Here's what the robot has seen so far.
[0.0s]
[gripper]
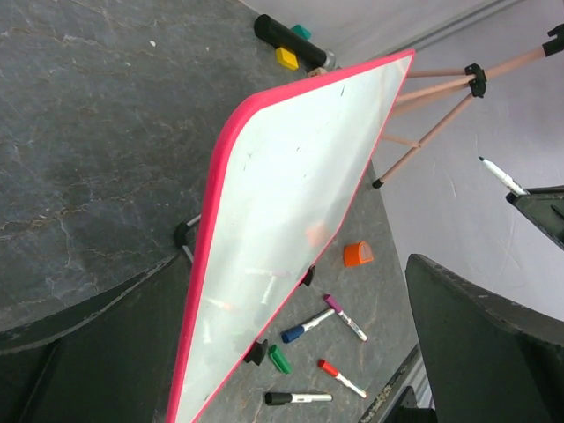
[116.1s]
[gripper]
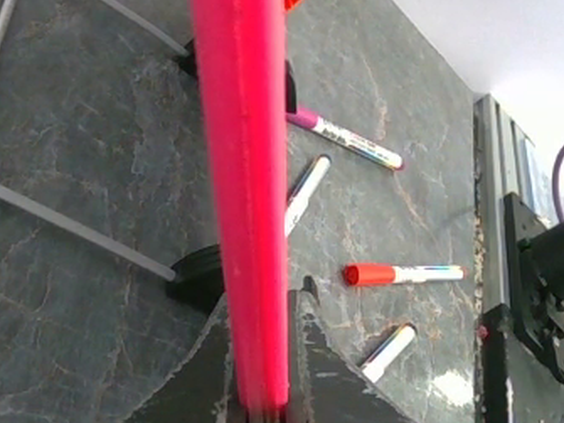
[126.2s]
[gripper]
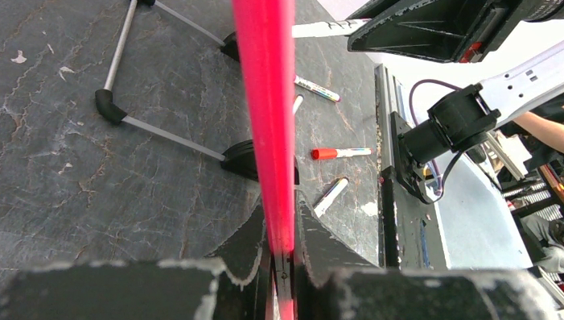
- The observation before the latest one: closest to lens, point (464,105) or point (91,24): point (91,24)
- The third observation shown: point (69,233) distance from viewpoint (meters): 0.184
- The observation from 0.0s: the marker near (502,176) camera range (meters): 0.368
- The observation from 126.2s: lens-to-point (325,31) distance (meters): 0.245
